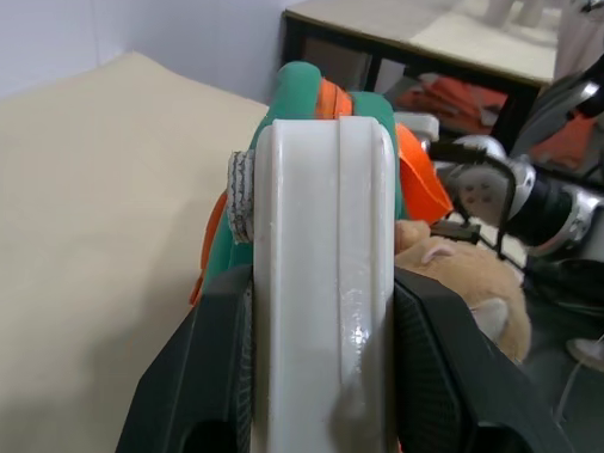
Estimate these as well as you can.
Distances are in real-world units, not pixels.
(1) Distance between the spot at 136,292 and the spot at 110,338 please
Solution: 52 mm.
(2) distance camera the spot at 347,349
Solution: 81 mm.
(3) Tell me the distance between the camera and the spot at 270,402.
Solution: 79 mm.
